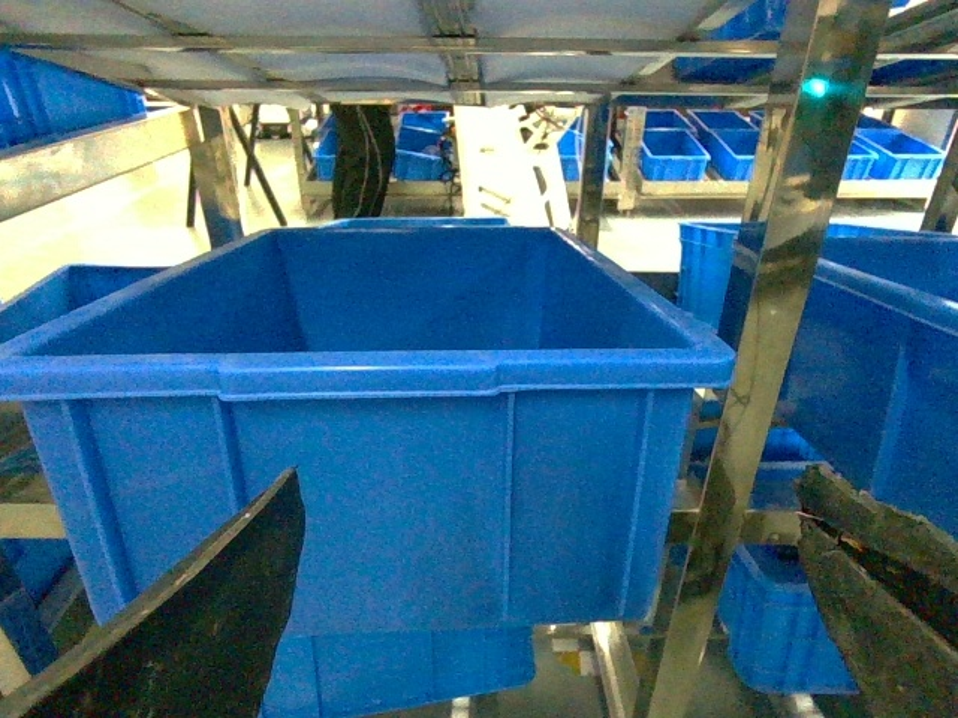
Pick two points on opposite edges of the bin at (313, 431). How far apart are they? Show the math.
Physical size ≈ 30.1 cm
Edge pixels: (34, 435), (683, 428)
Apparent size = √((683 - 34)² + (435 - 428)²) = 649 px
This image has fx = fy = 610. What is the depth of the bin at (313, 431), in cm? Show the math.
Depth = focal length × physical size / apparent size = 610 × 30.1 / 649 = 28.3 cm
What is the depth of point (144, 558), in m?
0.31
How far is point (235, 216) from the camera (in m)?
1.04
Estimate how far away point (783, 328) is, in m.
0.40
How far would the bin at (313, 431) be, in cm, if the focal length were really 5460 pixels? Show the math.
Depth = focal length × physical size / apparent size = 5460 × 30.1 / 649 = 253.2 cm
